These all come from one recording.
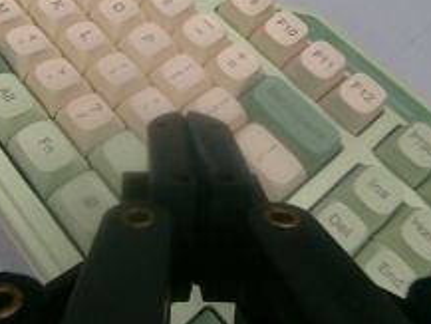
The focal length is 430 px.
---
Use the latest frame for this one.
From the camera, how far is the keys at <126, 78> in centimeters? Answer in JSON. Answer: {"result_cm": 14.8}
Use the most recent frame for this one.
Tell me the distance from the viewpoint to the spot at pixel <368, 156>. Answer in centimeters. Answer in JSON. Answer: {"result_cm": 16.4}
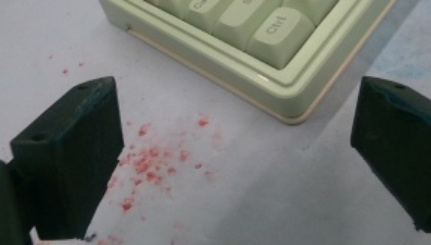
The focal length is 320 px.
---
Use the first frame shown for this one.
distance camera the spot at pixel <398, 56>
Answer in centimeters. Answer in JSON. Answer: {"result_cm": 24.6}
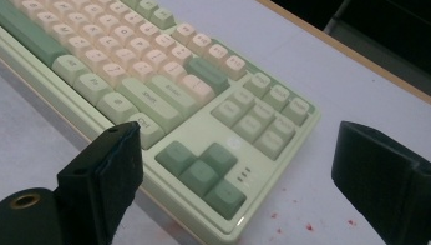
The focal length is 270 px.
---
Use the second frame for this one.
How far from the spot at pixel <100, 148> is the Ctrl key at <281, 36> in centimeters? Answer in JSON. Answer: {"result_cm": 7.4}
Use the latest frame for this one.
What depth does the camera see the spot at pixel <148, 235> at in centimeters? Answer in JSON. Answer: {"result_cm": 15.3}
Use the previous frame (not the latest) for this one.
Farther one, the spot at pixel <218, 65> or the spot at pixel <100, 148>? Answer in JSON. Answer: {"result": "spot at pixel <218, 65>"}
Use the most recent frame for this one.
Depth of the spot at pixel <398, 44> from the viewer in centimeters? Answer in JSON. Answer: {"result_cm": 142.1}
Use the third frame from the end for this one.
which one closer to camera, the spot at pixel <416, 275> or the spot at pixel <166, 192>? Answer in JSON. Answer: {"result": "spot at pixel <166, 192>"}
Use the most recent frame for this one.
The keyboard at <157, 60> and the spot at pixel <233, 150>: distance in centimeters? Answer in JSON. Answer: {"result_cm": 9.4}
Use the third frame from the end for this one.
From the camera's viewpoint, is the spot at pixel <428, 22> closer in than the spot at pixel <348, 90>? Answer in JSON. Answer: {"result": false}
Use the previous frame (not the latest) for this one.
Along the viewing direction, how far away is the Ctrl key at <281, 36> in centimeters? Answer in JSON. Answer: {"result_cm": 11.9}
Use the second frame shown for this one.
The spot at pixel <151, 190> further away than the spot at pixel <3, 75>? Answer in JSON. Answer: {"result": false}
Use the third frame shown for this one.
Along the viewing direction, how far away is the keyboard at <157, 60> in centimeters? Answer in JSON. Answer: {"result_cm": 21.4}
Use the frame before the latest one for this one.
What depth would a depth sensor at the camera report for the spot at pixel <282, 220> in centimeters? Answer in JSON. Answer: {"result_cm": 11.8}
